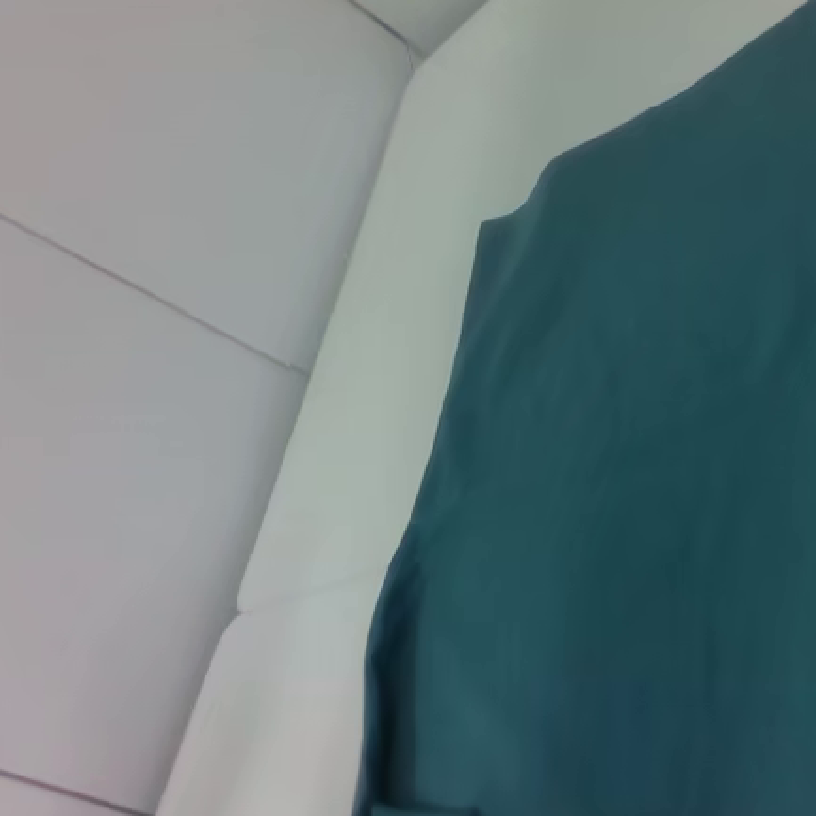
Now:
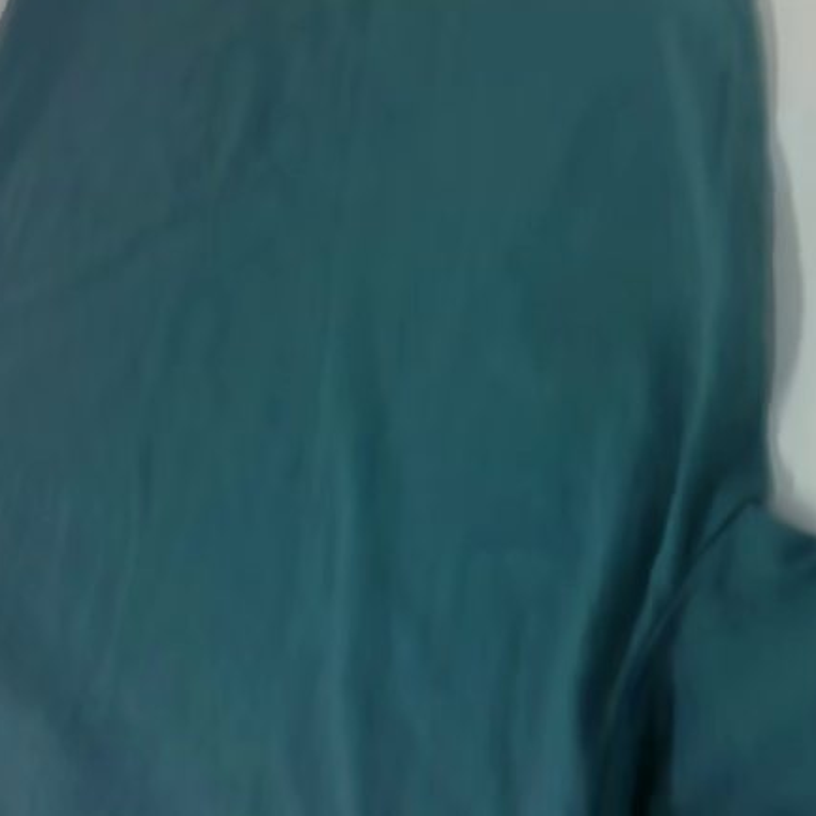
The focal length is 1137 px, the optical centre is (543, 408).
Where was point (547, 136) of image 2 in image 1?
out of view
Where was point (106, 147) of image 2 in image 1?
[640, 327]
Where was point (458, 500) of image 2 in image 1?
out of view
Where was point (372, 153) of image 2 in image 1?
out of view
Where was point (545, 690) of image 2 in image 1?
out of view
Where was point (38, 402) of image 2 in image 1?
[595, 562]
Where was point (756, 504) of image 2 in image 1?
out of view
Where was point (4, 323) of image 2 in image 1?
[554, 482]
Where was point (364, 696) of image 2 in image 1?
out of view
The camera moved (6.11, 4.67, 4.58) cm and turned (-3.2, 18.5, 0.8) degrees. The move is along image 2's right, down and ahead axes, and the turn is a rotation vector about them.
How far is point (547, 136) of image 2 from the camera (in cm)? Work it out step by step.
Same point in image 1: out of view, so can't triangulate
Estimated depth ≈ 35.4 cm
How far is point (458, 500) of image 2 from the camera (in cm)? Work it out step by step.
Same point in image 1: out of view, so can't triangulate
Estimated depth ≈ 31.5 cm
